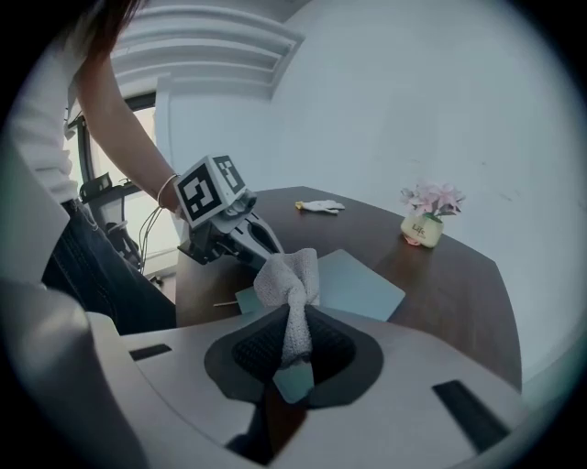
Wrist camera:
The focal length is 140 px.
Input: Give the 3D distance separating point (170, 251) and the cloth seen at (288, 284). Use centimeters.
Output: 199.9 cm
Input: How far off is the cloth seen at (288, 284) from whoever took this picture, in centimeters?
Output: 12.1 cm
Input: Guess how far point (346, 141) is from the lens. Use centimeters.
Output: 68.1 cm
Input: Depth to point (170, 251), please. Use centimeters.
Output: 137.9 cm
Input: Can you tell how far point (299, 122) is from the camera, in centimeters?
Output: 91.6 cm
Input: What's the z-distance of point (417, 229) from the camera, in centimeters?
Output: 32.9 cm
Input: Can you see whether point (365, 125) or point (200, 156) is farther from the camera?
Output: Point (200, 156)
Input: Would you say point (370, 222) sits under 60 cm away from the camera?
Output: Yes
